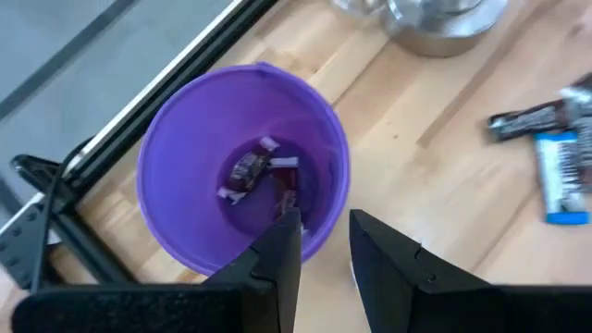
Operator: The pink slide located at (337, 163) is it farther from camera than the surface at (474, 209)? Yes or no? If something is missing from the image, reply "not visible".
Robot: not visible
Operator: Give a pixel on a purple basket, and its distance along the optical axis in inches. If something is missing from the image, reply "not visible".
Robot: (190, 139), 10 inches
